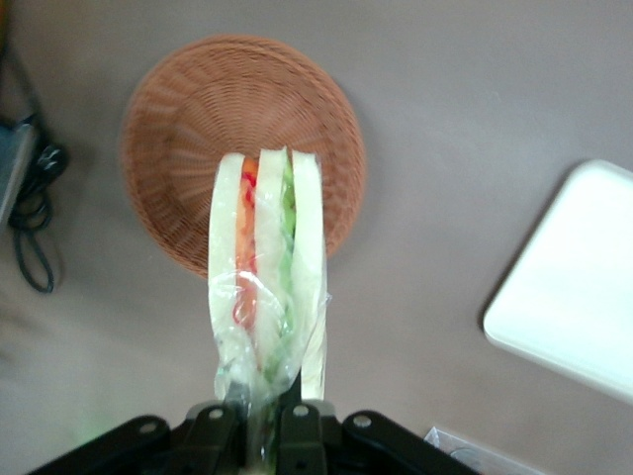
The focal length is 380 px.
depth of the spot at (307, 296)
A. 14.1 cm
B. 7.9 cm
A
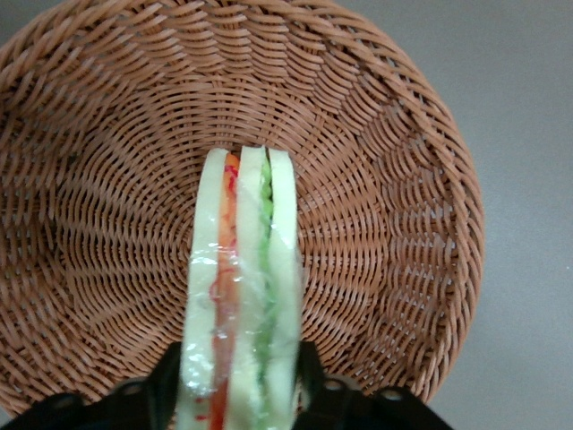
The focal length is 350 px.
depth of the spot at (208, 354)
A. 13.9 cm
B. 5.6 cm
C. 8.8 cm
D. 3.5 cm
A
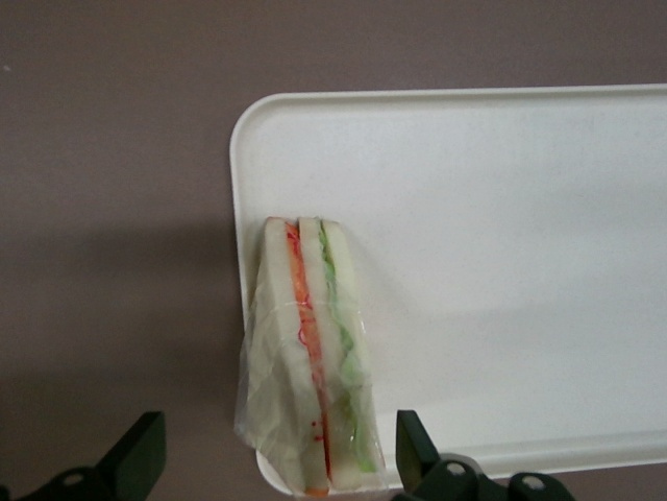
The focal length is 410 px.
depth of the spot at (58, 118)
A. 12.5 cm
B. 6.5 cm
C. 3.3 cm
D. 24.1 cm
D
